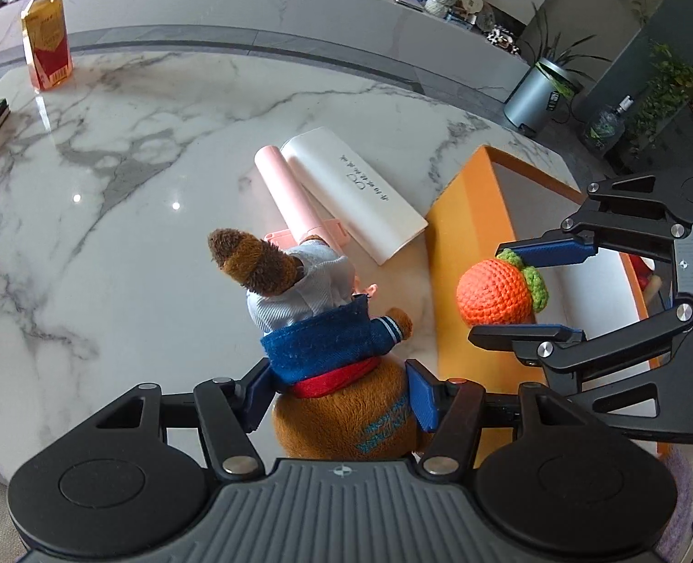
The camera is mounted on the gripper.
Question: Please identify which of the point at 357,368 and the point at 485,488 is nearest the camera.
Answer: The point at 485,488.

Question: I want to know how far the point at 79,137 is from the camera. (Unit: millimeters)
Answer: 250 millimeters.

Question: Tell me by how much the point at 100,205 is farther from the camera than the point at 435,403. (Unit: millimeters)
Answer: 135 millimeters.

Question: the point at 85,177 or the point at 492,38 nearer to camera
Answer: The point at 85,177.

